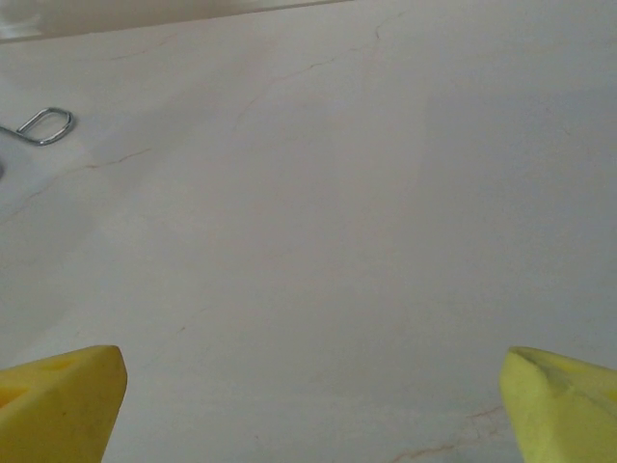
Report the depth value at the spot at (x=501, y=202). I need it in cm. 19.7
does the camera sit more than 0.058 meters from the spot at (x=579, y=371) Yes.
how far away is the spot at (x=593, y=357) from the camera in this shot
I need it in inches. 5.7
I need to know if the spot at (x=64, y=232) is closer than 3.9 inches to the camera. No.
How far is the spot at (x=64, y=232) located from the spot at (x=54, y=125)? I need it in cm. 13.4
